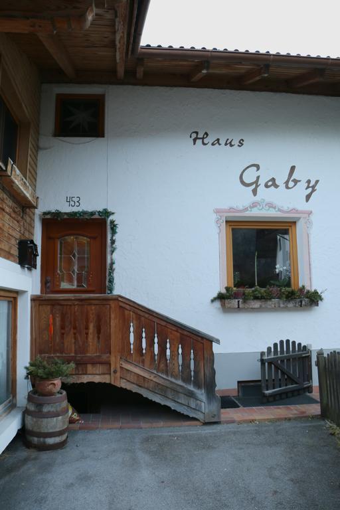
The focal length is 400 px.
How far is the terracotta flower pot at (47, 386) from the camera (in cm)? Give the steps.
Endpoints: (34, 388), (61, 386)
True size ≈ 30.5 cm
Size in pixels = √((61 - 34)² + (388 - 386)²) = 27 px
Depth = focal length × true size / size in pixels = 400 × 30.5 / 27 = 451.9 cm
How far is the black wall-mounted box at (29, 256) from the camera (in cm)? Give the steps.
Endpoints: (29, 239), (29, 269)
True size ≈ 39.2 cm
Size in pixels = 269 - 239 = 30 px
Depth = focal length × true size / size in pixels = 400 × 39.2 / 30 = 522.7 cm
